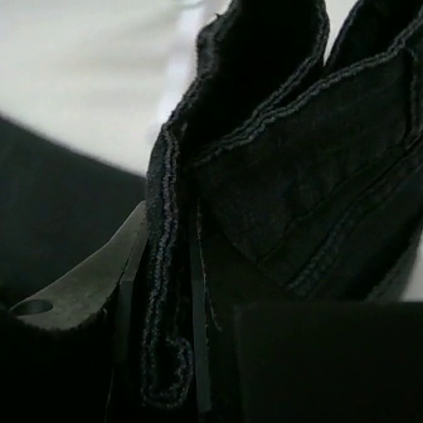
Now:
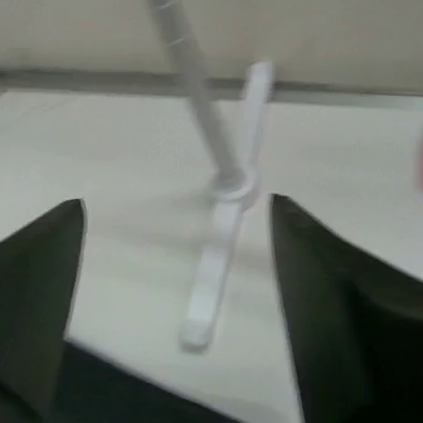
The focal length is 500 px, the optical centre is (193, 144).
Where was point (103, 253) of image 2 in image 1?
[85, 87]
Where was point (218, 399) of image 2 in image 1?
hidden
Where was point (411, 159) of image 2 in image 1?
out of view
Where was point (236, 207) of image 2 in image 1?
[199, 10]
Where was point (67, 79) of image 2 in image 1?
out of view
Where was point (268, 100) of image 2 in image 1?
out of view
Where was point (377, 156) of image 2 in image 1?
out of view
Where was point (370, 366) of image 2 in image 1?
on the gripper
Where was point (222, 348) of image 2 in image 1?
hidden
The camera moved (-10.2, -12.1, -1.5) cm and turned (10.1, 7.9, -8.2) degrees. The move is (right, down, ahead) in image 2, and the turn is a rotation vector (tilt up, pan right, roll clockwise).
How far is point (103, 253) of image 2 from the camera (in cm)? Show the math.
Same point in image 1: (85, 87)
Lens distortion: small
Corrected for the turn = (85, 87) rotated by (-10.1, -7.9, 8.2) degrees = (15, 154)
Disparity in y = 154 - 253 = -99 px
Pixels from centre = 154 - 144 = 10 px
Depth = (focal length · move down - pixels from centre · move ahead) / disparity = (500 · (-12.1) - 10 · (-1.5)) / (-99) = (-6050 - (-15)) / (-99) = -6035 / (-99) = 61.0 cm
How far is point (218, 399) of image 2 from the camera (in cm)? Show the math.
Same point in image 1: hidden, so can't triangulate
Depth by eye ≈ 46.9 cm
